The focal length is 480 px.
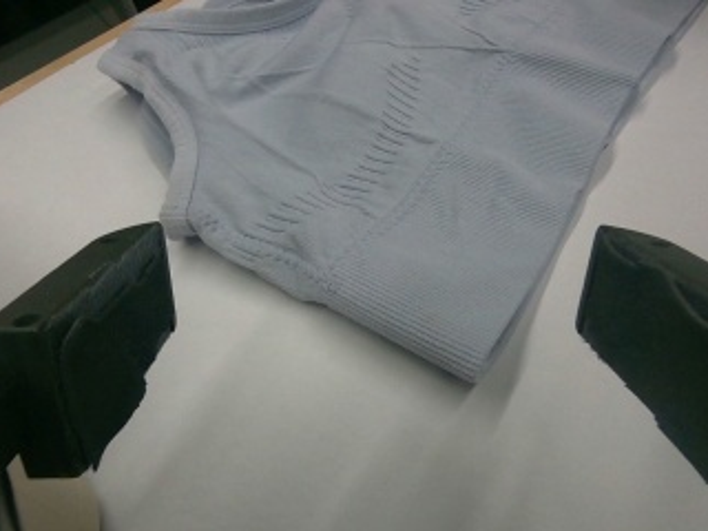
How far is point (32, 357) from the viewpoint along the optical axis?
6.3 cm

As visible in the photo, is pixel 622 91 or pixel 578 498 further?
pixel 622 91

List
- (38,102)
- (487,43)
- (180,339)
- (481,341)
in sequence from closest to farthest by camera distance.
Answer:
1. (481,341)
2. (180,339)
3. (487,43)
4. (38,102)

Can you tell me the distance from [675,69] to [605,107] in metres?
0.057

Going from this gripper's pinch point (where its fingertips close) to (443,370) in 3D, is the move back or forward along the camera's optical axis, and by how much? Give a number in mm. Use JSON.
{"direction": "forward", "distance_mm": 36}

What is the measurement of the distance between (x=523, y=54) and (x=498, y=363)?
0.160 m

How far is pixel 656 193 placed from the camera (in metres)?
0.183

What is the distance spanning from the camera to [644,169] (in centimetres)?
19.3

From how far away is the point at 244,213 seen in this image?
0.191 meters

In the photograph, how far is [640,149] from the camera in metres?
0.201

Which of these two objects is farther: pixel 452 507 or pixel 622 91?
pixel 622 91

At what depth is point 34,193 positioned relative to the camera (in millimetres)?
264

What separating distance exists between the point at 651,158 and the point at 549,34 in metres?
0.086

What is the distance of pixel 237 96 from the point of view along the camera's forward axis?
243mm

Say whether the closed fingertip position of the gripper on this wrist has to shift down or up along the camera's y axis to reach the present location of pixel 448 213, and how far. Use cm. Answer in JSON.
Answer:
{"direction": "up", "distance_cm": 2.2}

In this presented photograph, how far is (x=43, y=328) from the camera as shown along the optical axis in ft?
0.205

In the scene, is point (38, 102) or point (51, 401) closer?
point (51, 401)

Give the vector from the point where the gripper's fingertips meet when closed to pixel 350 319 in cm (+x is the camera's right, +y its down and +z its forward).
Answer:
(-0.8, 1.7, 5.5)

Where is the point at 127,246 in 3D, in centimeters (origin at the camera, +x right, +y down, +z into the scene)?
(-4.1, -0.3, 8.5)

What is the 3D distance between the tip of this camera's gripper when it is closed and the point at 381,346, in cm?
5.2

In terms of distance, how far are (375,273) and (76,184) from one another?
19.3cm

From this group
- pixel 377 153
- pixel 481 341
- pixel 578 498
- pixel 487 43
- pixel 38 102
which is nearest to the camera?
pixel 578 498

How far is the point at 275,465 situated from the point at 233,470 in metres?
0.013

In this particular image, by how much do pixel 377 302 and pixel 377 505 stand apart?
6.1 centimetres

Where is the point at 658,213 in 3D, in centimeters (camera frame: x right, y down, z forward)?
(11.1, -1.9, 17.6)

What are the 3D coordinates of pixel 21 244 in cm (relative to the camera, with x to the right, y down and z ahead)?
(-16.5, -1.0, 23.2)

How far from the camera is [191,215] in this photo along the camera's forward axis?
191 millimetres
